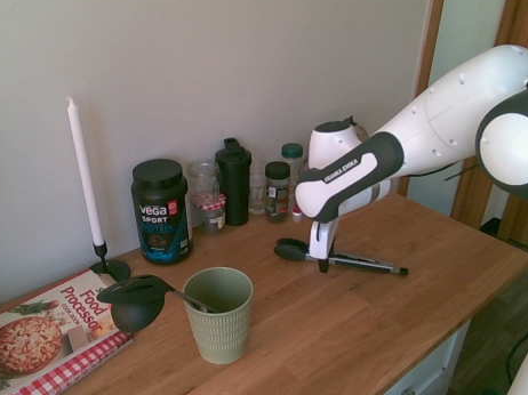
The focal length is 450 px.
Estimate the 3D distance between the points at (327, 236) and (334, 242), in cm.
16.1
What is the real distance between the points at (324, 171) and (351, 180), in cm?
6.0
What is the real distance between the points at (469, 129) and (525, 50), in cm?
9.8
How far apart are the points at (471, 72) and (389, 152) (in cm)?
14.2
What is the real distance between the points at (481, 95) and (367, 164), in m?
0.182
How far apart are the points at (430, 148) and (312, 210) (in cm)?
23.4
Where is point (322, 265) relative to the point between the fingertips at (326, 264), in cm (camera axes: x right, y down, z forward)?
-1.7, -0.4, -4.9
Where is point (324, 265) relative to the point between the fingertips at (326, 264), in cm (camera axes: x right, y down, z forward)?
-1.5, -0.4, -5.0
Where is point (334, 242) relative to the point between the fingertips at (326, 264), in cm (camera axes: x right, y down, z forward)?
1.8, -5.1, -0.5
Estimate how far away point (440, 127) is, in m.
0.555
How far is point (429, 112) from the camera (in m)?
0.566
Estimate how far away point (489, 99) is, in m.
0.495
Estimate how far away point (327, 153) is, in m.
0.840
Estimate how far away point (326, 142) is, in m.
0.831
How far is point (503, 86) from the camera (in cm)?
48.3
